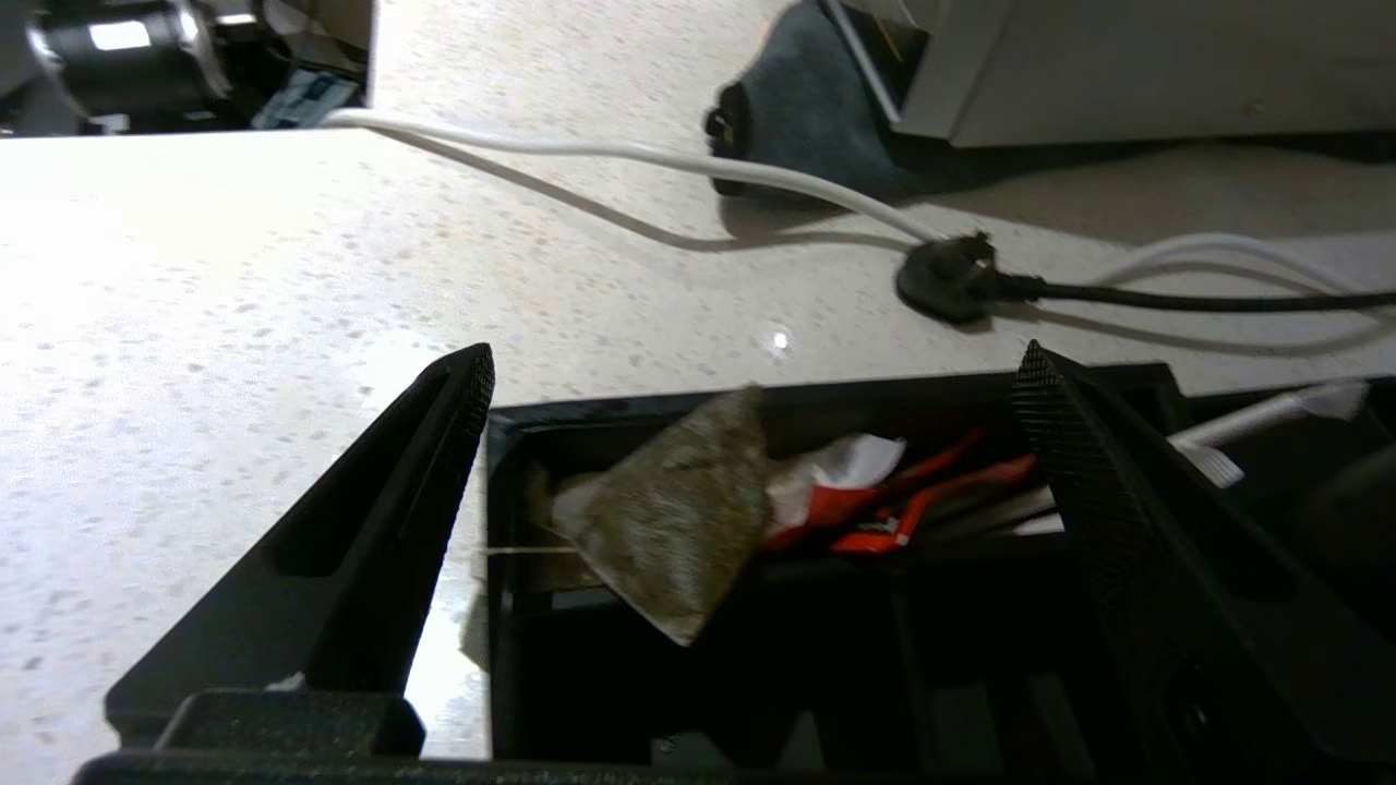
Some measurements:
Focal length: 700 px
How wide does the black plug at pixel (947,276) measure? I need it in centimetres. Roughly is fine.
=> The breadth of the black plug at pixel (947,276) is about 4cm.
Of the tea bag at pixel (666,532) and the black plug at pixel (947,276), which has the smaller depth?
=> In the comparison between the tea bag at pixel (666,532) and the black plug at pixel (947,276), the closer to the camera is the tea bag.
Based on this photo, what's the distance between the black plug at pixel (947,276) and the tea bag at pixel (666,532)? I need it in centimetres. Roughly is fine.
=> Between the black plug at pixel (947,276) and the tea bag at pixel (666,532), the distance is 20cm.
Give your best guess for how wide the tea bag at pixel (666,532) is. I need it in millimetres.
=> The tea bag at pixel (666,532) is roughly 38mm across.
